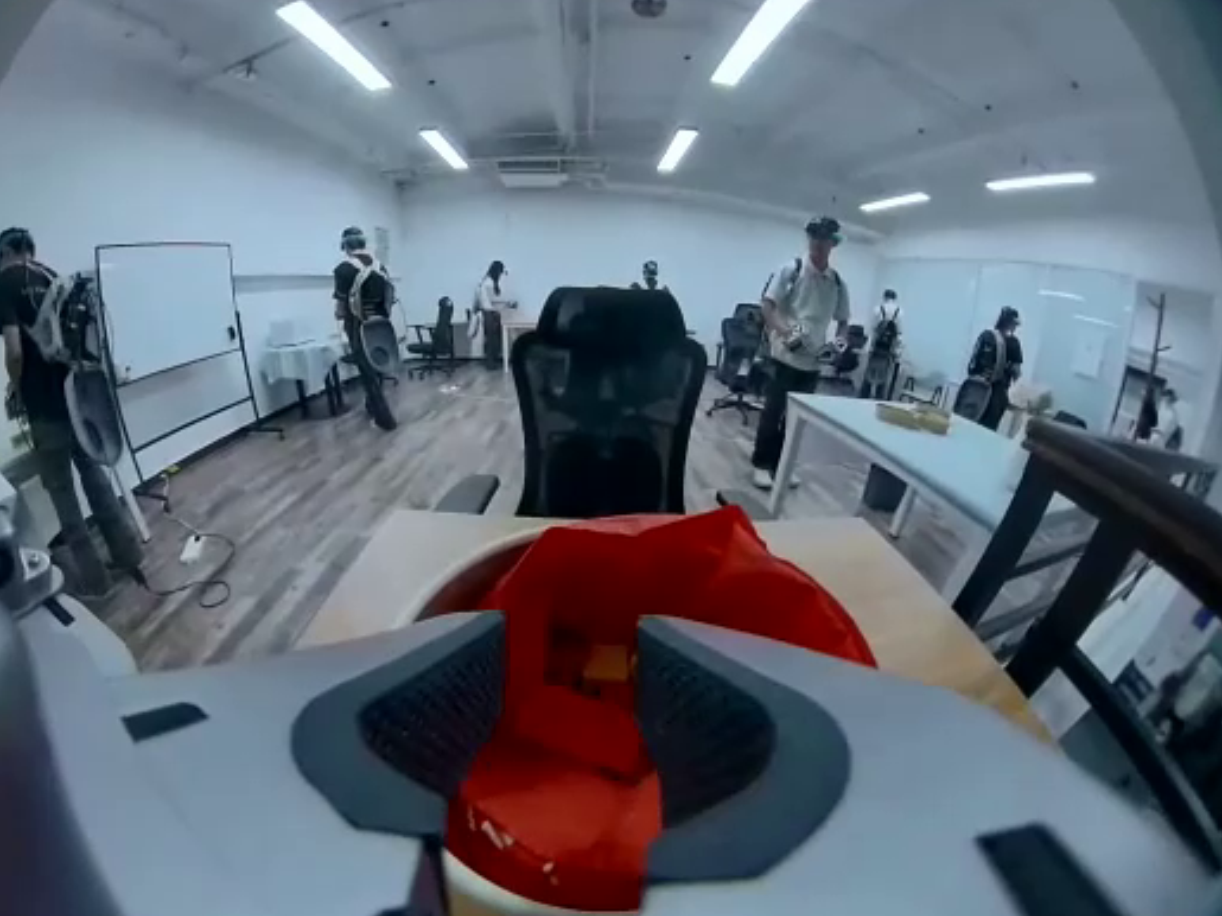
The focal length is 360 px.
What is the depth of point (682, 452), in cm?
92.5
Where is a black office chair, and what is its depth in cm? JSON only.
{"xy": [606, 409], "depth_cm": 90.9}
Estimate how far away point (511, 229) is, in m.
4.80
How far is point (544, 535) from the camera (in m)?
0.17
